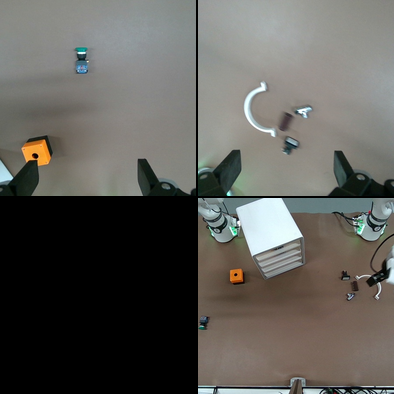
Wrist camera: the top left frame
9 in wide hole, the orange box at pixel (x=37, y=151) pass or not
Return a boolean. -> True
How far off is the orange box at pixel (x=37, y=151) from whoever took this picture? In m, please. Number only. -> 0.560
